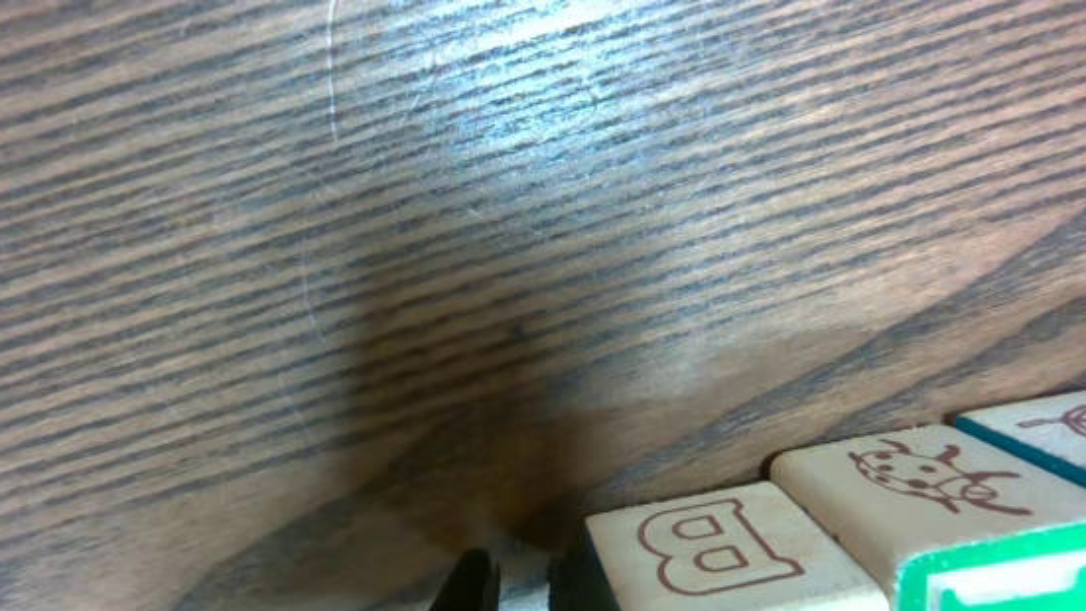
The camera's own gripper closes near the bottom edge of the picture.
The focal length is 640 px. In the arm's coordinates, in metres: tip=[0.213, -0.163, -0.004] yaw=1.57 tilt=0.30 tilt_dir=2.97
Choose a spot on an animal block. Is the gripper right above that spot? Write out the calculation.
Animal block: at (925, 483)
Going straight down, the gripper lands at: (508, 559)
Error right in the image ~ 0.054 m
Error up in the image ~ 0.019 m
Image right, in the arm's axes = (cos(yaw), sin(yaw)) = (cos(1.57), sin(1.57)) = (0.001, 1.000)
Image up, in the arm's axes = (-sin(yaw), cos(yaw)) = (-1.000, 0.001)
Move = error right * image right + error up * image up = 0.054 * (0.001, 1.000) + 0.019 * (-1.000, 0.001) = (-0.019, 0.054) m
Target = tip + move = (0.213, -0.163) + (-0.019, 0.054) = (0.194, -0.109) m
Length of the move = sqrt((-0.019)**2 + 0.054**2) = 0.057 m
Lined up (within 0.02 m)? 0.057 >= 0.02, so no
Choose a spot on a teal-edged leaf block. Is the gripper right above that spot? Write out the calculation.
Teal-edged leaf block: at (1073, 422)
Going straight down, the gripper lands at: (508, 559)
Error right in the image ~ 0.080 m
Error up in the image ~ 0.025 m
Image right, in the arm's axes = (cos(yaw), sin(yaw)) = (cos(1.57), sin(1.57)) = (0.001, 1.000)
Image up, in the arm's axes = (-sin(yaw), cos(yaw)) = (-1.000, 0.001)
Move = error right * image right + error up * image up = 0.080 * (0.001, 1.000) + 0.025 * (-1.000, 0.001) = (-0.025, 0.080) m
Target = tip + move = (0.213, -0.163) + (-0.025, 0.080) = (0.188, -0.083) m
Length of the move = sqrt((-0.025)**2 + 0.080**2) = 0.084 m
Lined up (within 0.02 m)? 0.084 >= 0.02, so no
